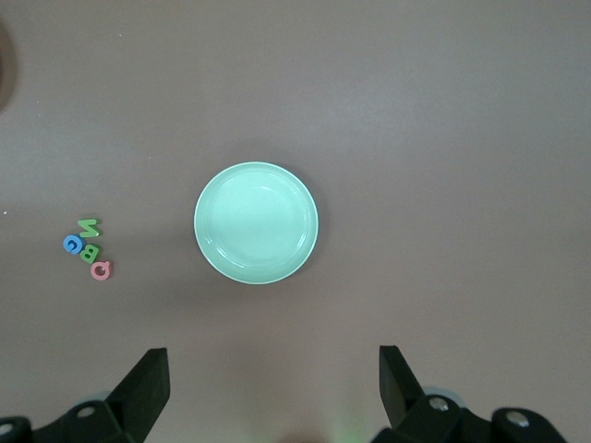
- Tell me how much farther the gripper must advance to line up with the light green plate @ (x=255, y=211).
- 43 centimetres
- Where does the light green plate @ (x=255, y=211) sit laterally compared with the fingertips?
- 5 centimetres to the left
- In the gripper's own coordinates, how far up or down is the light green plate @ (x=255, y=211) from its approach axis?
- 3 centimetres up
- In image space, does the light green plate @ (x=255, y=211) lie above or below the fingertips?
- above
